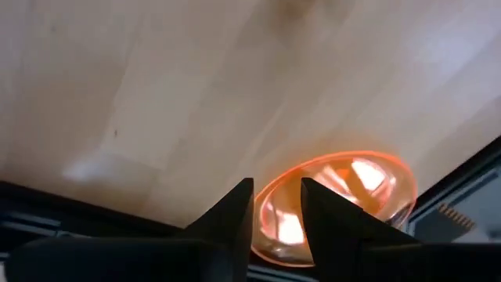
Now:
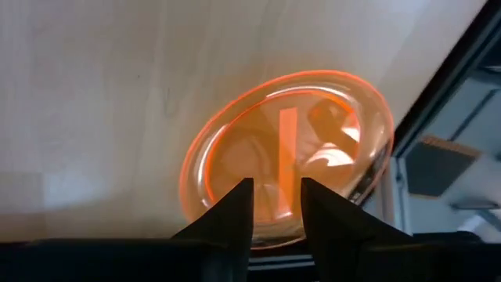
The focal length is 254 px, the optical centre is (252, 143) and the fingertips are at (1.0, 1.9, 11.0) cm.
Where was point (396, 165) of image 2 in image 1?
[407, 227]
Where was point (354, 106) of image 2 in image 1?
[389, 177]
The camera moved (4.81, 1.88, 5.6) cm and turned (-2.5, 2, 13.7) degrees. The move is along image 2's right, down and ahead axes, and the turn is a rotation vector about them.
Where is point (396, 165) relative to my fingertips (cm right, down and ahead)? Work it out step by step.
Match in image 1: (407, 227)
Lens distortion: small, but the parallax is too slight for a reliable depth
Estimated depth ≈ 23.7 cm
Right of the camera = (x - centre x) × depth / focal length = (396 - 252) × 23.7 / 254 = 13.4 cm
Down from the camera = (y - centre y) × depth / focal length = (165 - 143) × 23.7 / 254 = 2.1 cm
From the fingertips = (right, down, depth) - fingertips = (13.4, 2.1, 23.7) - (1.0, 1.9, 11.0) = (12.4, 0.2, 12.7) cm
Is that point where the fingertips would close? no
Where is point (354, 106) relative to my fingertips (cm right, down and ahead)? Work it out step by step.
Match in image 1: (389, 177)
Lens distortion: small
Corrected for the turn = (389, 177) rotated by (2.5, -2, -13.7) degrees = (380, 134)
Parallax in y = 134 - 106 = 28 px
Pixels from centre = 134 - 143 = -9 px
Depth = (focal length × move down - pixels from centre × move ahead) / parallax = (254 × 1.88 - (-9) × 5.6) / 28 = (477.52 - (-50.4)) / 28 = 527.92 / 28 = 18.9 cm
Right of the camera = (x - centre x) × depth / focal length = (354 - 252) × 18.9 / 254 = 7.6 cm
Down from the camera = (y - centre y) × depth / focal length = (106 - 143) × 18.9 / 254 = -2.8 cm
From the fingertips = (right, down, depth) - fingertips = (7.6, -2.8, 18.9) - (1.0, 1.9, 11.0) = (6.6, -4.7, 7.9) cm
Is that point where the fingertips would close? no
